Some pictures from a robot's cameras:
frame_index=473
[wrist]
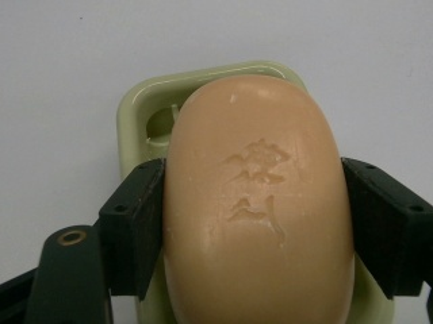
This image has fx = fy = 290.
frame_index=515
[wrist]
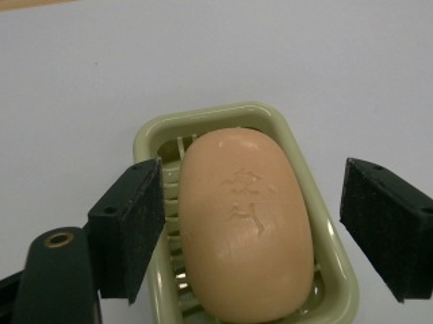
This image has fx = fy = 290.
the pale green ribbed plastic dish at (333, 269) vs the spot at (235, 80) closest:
the pale green ribbed plastic dish at (333, 269)
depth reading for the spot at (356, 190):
0.088 metres
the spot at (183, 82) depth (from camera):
0.218 metres
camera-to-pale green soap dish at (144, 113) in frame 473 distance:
0.131 metres
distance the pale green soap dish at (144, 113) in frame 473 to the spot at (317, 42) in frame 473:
0.123 metres
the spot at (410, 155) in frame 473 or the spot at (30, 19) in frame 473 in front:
the spot at (410, 155) in frame 473
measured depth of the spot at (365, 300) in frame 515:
0.145 metres
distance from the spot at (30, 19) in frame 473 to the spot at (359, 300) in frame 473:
0.240 metres
